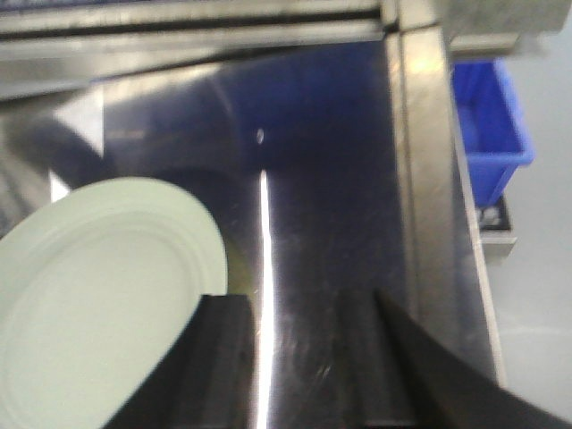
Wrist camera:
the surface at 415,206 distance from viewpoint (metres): 0.315
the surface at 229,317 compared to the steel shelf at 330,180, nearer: surface at 229,317
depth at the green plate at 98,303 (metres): 0.327
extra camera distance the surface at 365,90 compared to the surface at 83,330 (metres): 0.084
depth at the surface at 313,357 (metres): 0.271
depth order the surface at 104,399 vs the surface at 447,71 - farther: surface at 447,71
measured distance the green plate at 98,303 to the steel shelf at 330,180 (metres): 0.196
